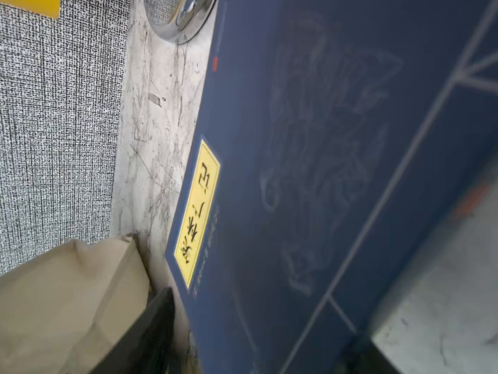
The straight-line distance between the gripper tips and the yellow label located at (206, 173) is 2.7 inches.
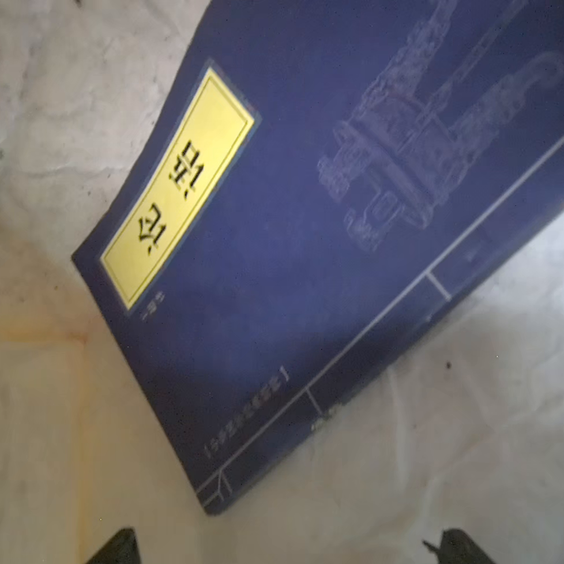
The straight-line distance between the gripper tips and the navy book located at (372, 140) is 4.2 inches.
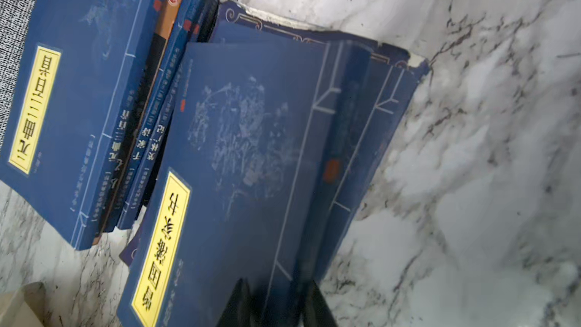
The straight-line distance between the gripper tips and the navy book located at (191, 5) is 7.0 inches.
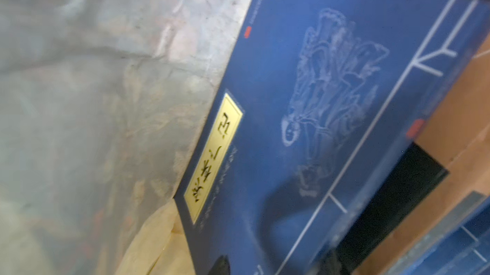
The straight-line distance between the gripper tips and the navy book located at (352, 53) is 3.5 inches.
